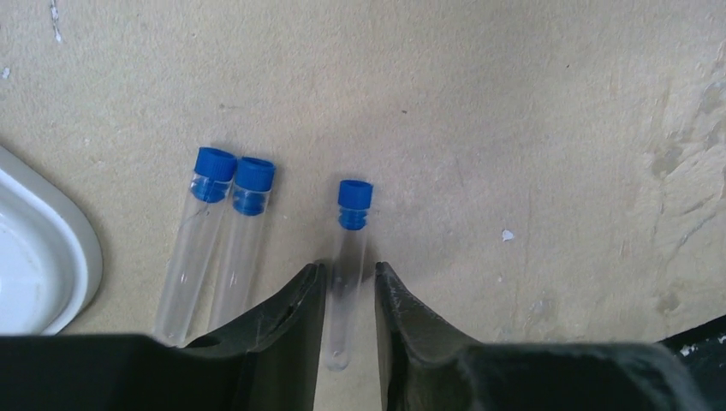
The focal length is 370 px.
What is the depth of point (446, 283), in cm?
16.5
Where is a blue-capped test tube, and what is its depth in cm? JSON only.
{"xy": [215, 166], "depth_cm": 12.1}
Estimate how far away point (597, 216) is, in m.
0.17
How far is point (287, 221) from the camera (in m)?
0.14
